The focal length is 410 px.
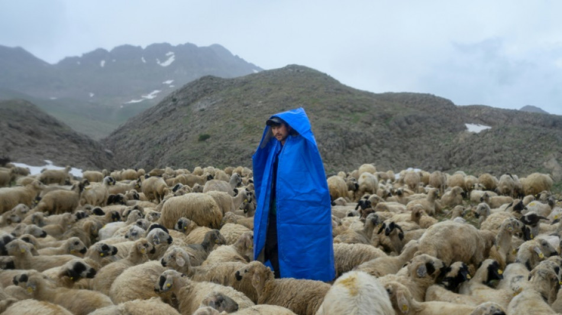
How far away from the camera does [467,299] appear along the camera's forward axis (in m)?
5.82

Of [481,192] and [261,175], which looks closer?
[261,175]

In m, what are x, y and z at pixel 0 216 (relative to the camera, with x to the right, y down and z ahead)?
(-8.78, 1.83, 12.90)

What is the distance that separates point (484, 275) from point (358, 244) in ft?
7.44

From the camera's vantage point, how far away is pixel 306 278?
6.42 meters

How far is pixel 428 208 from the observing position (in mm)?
13844

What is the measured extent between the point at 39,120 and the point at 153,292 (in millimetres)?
50024

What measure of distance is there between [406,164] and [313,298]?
3804 cm

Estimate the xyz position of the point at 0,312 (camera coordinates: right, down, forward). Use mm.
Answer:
(-3500, 1940, 5145)

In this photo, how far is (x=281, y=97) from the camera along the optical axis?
190 ft

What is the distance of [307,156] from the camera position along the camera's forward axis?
21.2 feet

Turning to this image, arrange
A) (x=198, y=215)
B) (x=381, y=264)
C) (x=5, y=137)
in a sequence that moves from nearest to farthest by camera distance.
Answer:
1. (x=381, y=264)
2. (x=198, y=215)
3. (x=5, y=137)

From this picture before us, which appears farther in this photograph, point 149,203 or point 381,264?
point 149,203

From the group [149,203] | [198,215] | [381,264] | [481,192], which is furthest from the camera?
[481,192]

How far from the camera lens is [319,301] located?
553cm

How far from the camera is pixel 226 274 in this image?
6723 millimetres

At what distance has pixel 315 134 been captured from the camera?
4531 cm

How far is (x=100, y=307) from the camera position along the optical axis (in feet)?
18.4

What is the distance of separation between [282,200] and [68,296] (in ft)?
11.2

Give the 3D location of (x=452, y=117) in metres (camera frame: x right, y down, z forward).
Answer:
(23.54, -5.53, 56.72)

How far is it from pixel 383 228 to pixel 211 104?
55340 mm

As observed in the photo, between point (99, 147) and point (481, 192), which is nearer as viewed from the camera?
point (481, 192)

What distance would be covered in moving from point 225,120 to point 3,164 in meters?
29.1
